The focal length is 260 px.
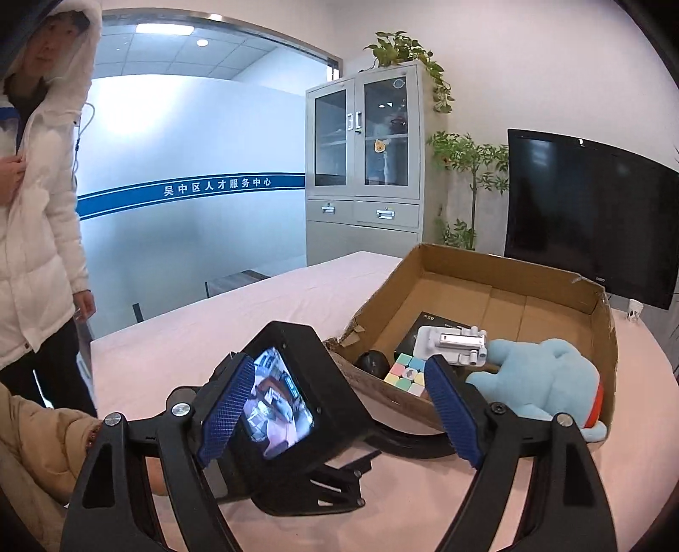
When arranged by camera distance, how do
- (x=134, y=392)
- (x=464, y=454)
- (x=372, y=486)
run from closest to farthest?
(x=464, y=454), (x=372, y=486), (x=134, y=392)

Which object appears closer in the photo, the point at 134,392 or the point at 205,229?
the point at 134,392

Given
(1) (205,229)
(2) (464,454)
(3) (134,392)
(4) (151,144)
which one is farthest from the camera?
(1) (205,229)

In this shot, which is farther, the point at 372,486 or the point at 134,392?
the point at 134,392

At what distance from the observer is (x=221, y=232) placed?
1.29 m

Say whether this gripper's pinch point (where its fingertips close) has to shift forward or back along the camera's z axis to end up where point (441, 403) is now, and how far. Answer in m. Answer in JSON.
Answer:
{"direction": "back", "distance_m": 0.041}

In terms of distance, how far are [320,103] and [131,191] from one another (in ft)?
3.76

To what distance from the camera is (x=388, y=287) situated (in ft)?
1.45

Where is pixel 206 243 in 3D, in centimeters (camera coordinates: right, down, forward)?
(-70.3, -22.2, 124.6)

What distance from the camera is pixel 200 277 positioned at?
127.5 centimetres

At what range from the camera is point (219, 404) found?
0.244 ft

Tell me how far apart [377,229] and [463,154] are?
0.59 metres

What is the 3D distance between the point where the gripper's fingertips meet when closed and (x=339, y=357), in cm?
22.6

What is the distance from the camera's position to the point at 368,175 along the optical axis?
122.7 cm

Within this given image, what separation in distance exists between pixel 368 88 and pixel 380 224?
2.430ft

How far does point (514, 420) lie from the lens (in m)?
0.07

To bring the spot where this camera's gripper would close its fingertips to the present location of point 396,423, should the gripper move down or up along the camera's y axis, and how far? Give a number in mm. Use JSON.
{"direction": "down", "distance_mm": 134}

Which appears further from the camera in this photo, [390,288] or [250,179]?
[250,179]

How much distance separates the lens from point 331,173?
138.9cm

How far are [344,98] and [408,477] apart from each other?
1.57 m

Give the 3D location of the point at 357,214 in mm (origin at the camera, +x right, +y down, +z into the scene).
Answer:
(95, -373, 1334)

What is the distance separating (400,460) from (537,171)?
46.87 inches

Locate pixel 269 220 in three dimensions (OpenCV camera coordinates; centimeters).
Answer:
(-41.0, -38.3, 147.7)

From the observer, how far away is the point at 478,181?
1.11 m

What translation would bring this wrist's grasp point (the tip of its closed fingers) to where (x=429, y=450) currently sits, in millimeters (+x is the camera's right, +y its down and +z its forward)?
(97, 143, 102)

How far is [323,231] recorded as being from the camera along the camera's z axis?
1.53 m

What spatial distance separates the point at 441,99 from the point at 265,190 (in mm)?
1089
